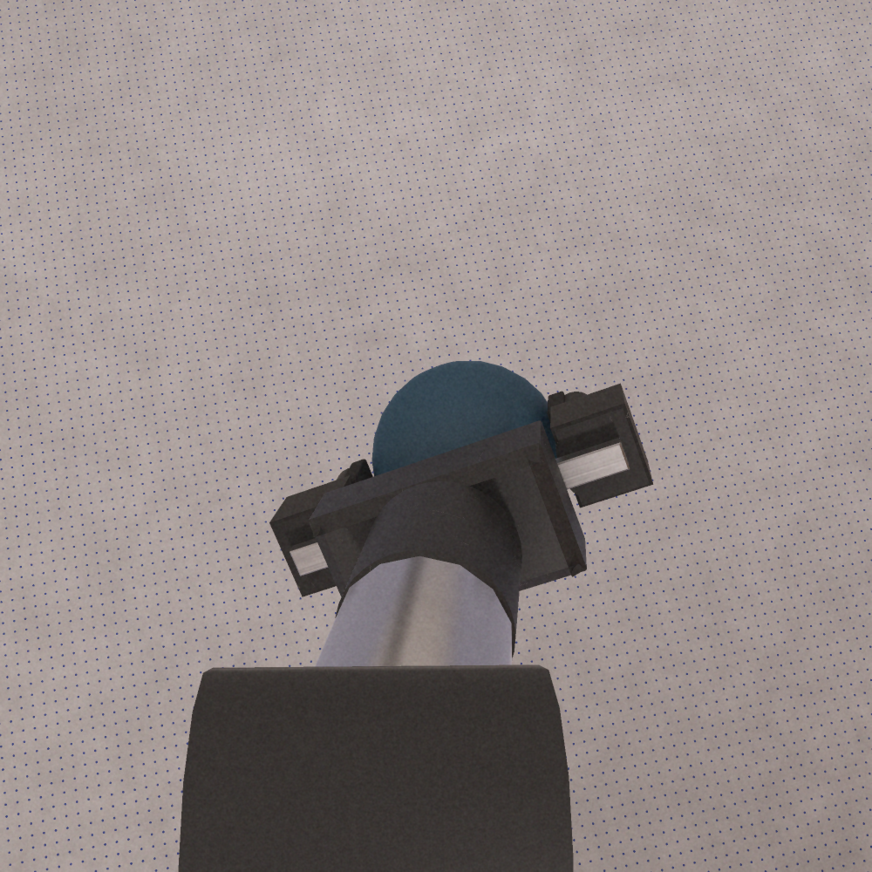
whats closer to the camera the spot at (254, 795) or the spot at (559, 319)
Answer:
spot at (254, 795)
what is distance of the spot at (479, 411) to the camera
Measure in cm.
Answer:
37
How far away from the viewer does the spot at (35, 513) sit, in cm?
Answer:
133
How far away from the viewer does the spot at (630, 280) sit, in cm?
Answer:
148
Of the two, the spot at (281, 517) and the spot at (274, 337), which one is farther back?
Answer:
spot at (274, 337)
